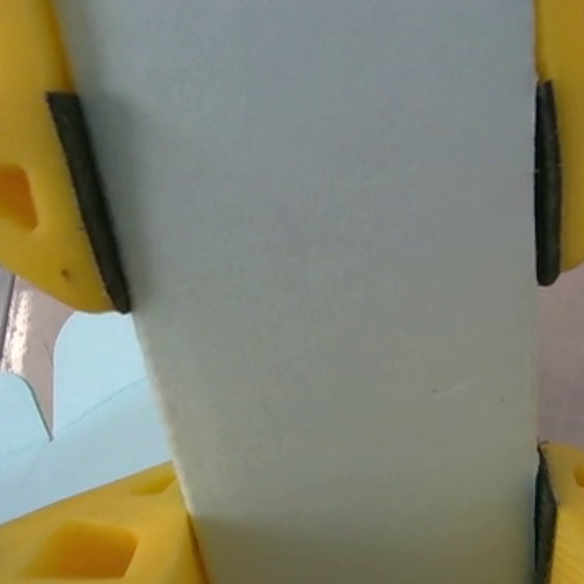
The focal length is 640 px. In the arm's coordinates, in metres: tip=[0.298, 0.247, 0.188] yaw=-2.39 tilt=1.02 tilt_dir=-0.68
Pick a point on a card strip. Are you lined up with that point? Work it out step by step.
Card strip: pixel (310, 180)
Going straight down, the gripper lands at: (377, 488)
Gap right in the image ≈ 0.006 m, ignoring height (the point only appears left of the landing spot because of the viewpoint)
Gap up in the image ≈ 0.016 m
Image right, in the arm's axes = (cos(yaw), sin(yaw)) = (cos(-2.39), sin(-2.39)) = (-0.731, -0.683)
Image up, in the arm's axes = (-sin(yaw), cos(yaw)) = (0.683, -0.731)
Move = gap right · image right + gap up · image up = 0.006 · (-0.731, -0.683) + 0.016 · (0.683, -0.731) = (0.007, -0.016) m
New position = tip + move = (0.298, 0.247) + (0.007, -0.016) = (0.305, 0.231) m
Distance to move = √(0.007² + (-0.016)²) = 0.017 m
Lined up (within 0.02 m)? 0.017 < 0.02, so yes
